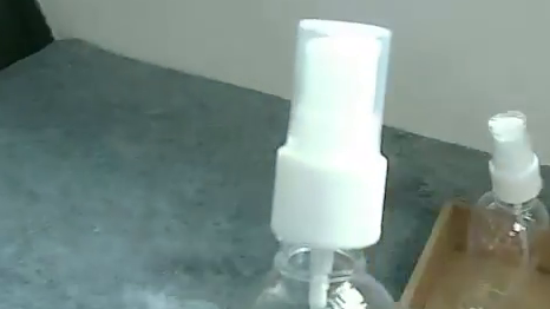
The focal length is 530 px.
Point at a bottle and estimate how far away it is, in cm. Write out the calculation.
Position in the image: (509, 225)
Endpoints: (472, 214), (546, 228)
Apparent size = √((546 − 472)² + (228 − 214)²) = 75 px
Actual size ≈ 3.8 cm
Distance from the camera = focal length × actual size / apparent size = 530 × 3.8 / 75 = 26.9 cm
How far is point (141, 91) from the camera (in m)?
0.553
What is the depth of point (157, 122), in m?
0.513
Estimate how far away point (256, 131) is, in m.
0.490
